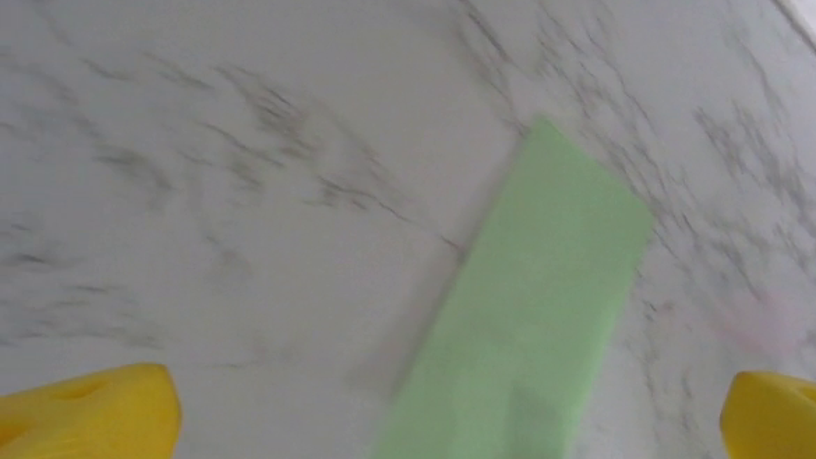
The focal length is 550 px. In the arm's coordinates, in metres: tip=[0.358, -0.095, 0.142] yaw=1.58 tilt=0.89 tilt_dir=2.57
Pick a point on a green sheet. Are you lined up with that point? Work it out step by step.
Green sheet: at (484, 415)
Spot straight below the gripper: (254, 359)
Error right in the picture ≈ 0.106 m
Error up in the picture ≈ -0.026 m
Picture right, in the arm's axes = (cos(yaw), sin(yaw)) = (cos(1.58), sin(1.58)) = (-0.009, 1.000)
Picture up, in the arm's axes = (-sin(yaw), cos(yaw)) = (-1.000, -0.009)
Move = error right × picture right + error up × picture up = 0.106 × (-0.009, 1.000) + (-0.026) × (-1.000, -0.009) = (0.025, 0.106) m
Goal = tip + move = (0.358, -0.095) + (0.025, 0.106) = (0.383, 0.011) m
Distance to move = √(0.025² + 0.106²) = 0.109 m
Lined up (within 0.02 m)? 0.109 ≥ 0.02, so no
